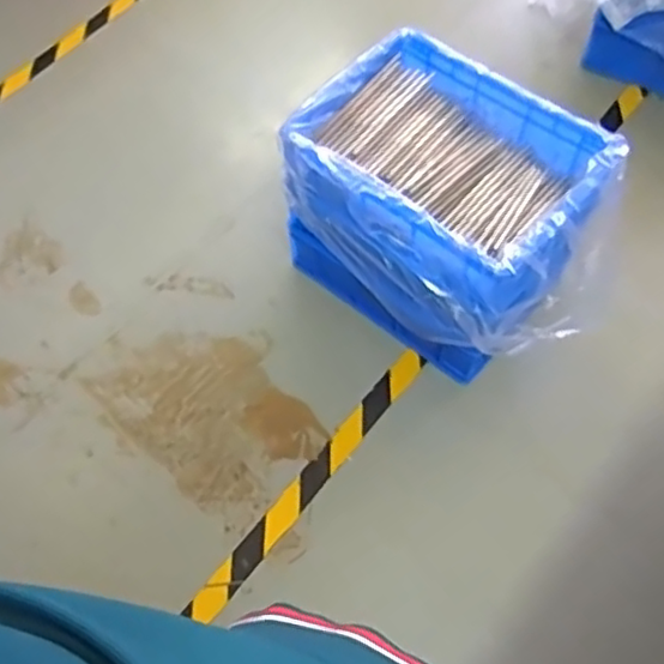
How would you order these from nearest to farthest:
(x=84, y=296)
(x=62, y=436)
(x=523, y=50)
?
(x=62, y=436)
(x=84, y=296)
(x=523, y=50)

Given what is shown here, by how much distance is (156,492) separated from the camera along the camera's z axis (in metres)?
1.134

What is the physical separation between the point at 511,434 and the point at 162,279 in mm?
673

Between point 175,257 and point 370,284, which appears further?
point 175,257

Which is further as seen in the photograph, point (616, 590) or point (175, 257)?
point (175, 257)

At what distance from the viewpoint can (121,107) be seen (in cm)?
159.7

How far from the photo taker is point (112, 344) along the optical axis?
4.217 ft

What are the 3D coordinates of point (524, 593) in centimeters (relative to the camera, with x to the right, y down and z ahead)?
(27.6, 37.9, 105.4)

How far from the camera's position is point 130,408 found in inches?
47.65

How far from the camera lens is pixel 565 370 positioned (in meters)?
1.152

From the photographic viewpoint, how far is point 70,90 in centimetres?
161.1

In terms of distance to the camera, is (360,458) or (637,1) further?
(637,1)

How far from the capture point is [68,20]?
1.661 metres

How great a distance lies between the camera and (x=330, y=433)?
118.1 centimetres

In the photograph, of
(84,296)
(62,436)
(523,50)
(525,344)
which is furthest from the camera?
(523,50)

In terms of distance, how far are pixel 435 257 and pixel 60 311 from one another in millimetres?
680

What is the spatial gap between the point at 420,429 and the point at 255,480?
282mm

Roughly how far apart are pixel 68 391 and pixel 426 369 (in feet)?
1.957

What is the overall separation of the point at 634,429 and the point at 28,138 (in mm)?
1270

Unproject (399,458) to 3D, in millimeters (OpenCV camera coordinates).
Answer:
(109, 209, 1204)

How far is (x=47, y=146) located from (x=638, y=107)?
116.5 cm

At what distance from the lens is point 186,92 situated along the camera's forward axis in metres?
1.616

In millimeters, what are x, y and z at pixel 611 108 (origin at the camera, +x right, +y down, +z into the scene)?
(532, -421, 1485)
